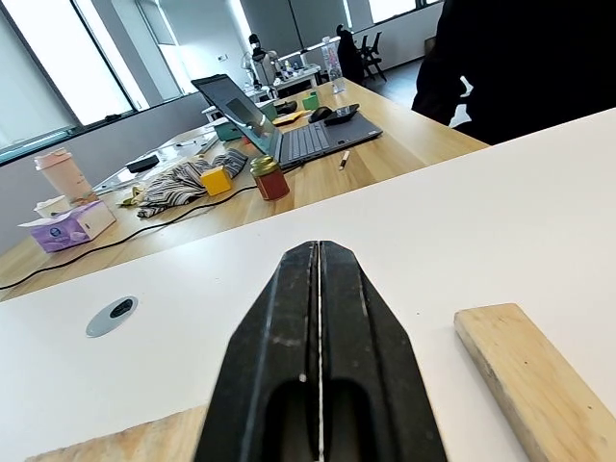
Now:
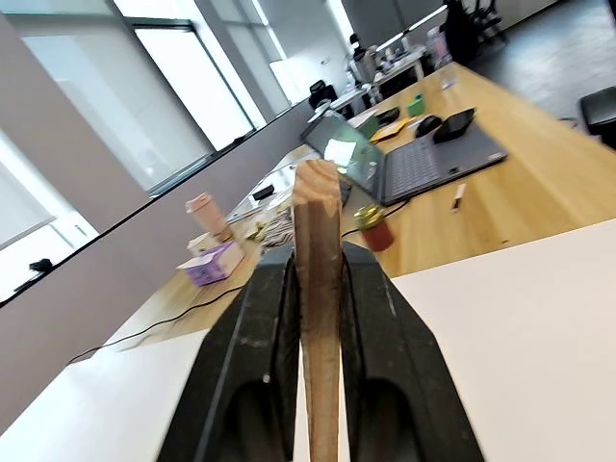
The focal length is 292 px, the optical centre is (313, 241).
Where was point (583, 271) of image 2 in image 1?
[434, 190]
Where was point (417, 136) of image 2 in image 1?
[311, 122]
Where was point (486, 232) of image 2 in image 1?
[365, 180]
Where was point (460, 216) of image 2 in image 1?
[345, 171]
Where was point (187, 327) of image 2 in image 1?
[27, 293]
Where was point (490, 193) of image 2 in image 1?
[369, 157]
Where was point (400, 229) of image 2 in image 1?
[295, 184]
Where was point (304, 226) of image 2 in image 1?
moved
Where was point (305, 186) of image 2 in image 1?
moved
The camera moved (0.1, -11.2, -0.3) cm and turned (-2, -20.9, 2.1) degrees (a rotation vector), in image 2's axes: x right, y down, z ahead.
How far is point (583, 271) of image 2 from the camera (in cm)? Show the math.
Match in image 1: (434, 190)
Lens distortion: small
Corrected for the turn = (434, 190) rotated by (2, 20.9, -2.1) degrees = (588, 156)
Parallax in y = 156 - 271 = -115 px
Pixels from centre = 156 - 241 = -85 px
Depth = (focal length * move down - pixels from centre * move ahead) / parallax = (292 * (-11.2) - (-85) * (-0.3)) / (-115) = (-3270.4 - 25.5) / (-115) = -3295.9 / (-115) = 28.7 cm
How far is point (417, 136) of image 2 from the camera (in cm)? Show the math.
Match in image 1: (311, 122)
Lens distortion: small
Corrected for the turn = (311, 122) rotated by (2, 20.9, -2.1) degrees = (418, 100)
Parallax in y = 100 - 136 = -36 px
Pixels from centre = 100 - 241 = -141 px
Depth = (focal length * move down - pixels from centre * move ahead) / parallax = (292 * (-11.2) - (-141) * (-0.3)) / (-36) = (-3270.4 - 42.3) / (-36) = -3312.7 / (-36) = 92.0 cm
